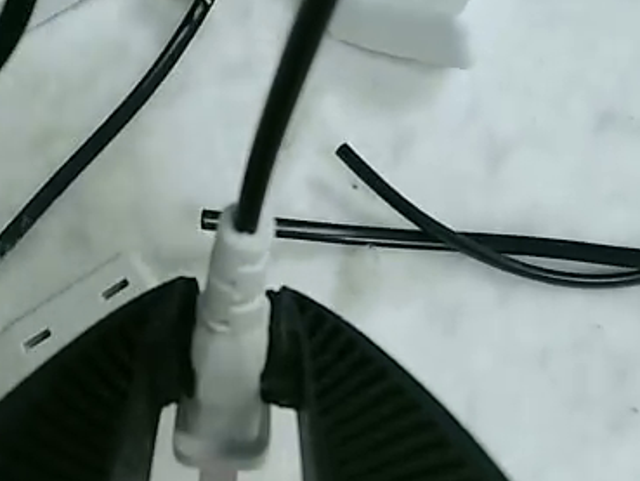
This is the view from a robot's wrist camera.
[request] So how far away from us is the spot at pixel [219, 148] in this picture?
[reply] ~22.2 cm
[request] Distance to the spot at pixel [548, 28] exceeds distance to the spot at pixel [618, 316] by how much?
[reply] ~3.2 cm
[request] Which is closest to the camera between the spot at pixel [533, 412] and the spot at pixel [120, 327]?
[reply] the spot at pixel [120, 327]
